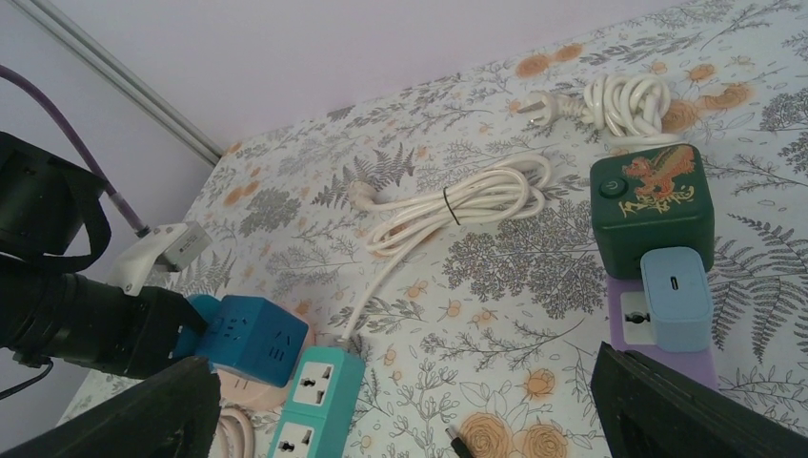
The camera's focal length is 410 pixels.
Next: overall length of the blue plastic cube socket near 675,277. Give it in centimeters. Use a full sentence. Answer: The true length of the blue plastic cube socket near 675,277, not its pixel size, is 5.7 centimeters.
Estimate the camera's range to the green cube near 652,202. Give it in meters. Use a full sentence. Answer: The distance from the camera to the green cube near 652,202 is 0.215 meters.
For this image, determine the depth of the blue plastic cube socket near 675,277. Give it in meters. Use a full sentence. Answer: From the lens, the blue plastic cube socket near 675,277 is about 0.207 meters away.
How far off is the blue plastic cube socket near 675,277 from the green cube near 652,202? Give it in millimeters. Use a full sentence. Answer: The estimated distance from the blue plastic cube socket near 675,277 to the green cube near 652,202 is 40 millimeters.
